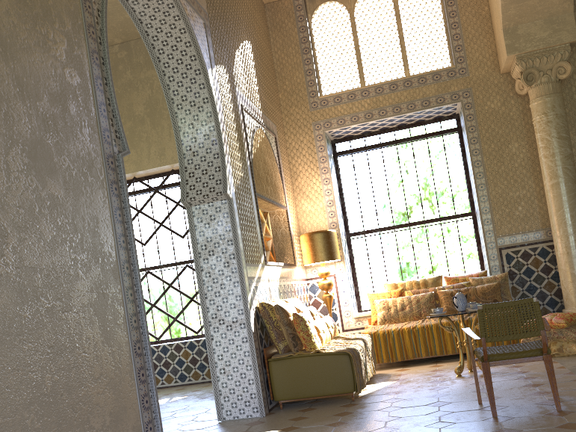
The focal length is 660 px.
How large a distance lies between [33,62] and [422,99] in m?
10.2

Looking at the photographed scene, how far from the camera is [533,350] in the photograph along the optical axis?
7.20 meters

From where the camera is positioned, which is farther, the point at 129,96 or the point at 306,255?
the point at 129,96

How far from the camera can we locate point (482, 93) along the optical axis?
45.0ft

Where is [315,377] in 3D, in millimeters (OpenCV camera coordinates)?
(395, 2299, 9273)

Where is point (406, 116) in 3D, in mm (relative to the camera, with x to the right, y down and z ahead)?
(2470, -2062, 14202)

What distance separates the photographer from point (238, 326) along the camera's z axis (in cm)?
920

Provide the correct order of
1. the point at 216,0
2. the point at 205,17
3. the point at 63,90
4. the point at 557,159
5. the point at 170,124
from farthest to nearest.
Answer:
the point at 170,124 > the point at 557,159 > the point at 216,0 > the point at 205,17 > the point at 63,90

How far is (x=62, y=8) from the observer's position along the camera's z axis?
5.54 meters

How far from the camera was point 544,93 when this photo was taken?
496 inches

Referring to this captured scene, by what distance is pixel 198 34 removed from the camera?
9.36 m

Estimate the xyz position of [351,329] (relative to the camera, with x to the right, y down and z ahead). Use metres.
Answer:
(1.33, 2.39, 13.82)

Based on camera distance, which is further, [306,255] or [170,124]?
[170,124]

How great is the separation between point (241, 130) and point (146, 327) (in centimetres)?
551

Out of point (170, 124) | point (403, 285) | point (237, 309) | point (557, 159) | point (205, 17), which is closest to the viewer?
point (237, 309)

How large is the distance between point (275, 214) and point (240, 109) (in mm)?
2668

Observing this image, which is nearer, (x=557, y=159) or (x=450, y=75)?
(x=557, y=159)

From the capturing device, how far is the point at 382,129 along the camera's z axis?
15036 millimetres

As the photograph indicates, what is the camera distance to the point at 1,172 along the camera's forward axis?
4248mm

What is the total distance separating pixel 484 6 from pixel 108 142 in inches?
405

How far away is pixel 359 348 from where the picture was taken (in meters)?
10.0

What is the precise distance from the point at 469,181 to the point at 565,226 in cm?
268

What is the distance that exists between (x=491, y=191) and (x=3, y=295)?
11182 mm
